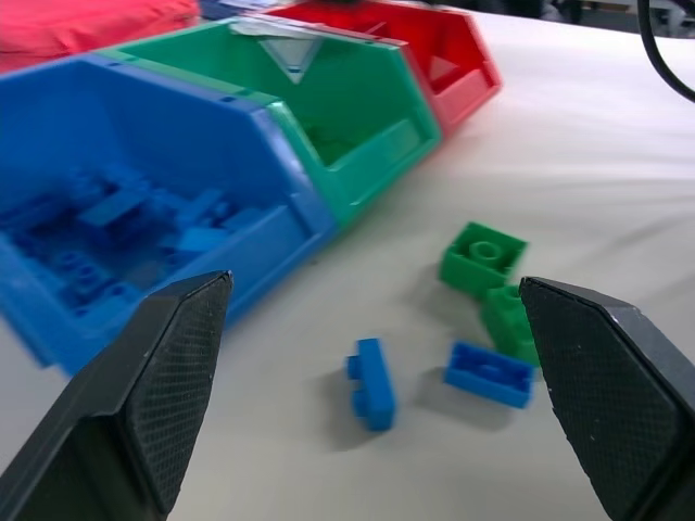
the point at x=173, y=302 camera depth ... 3.0 in
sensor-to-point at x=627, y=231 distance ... 9.8 in
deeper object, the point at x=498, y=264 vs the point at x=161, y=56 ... the point at x=161, y=56
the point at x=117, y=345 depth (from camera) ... 2.6 in
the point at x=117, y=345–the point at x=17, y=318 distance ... 4.5 in
